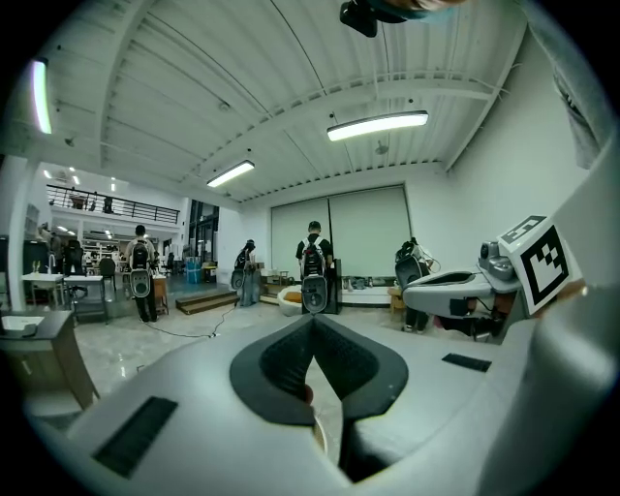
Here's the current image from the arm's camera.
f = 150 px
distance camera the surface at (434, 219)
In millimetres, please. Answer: 2355
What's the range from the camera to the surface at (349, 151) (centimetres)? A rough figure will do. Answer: 228
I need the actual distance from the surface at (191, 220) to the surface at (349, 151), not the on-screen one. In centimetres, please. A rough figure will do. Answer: 669
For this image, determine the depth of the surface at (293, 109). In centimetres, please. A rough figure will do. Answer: 142
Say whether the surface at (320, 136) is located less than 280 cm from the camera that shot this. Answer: Yes
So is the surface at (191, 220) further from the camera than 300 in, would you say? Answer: No
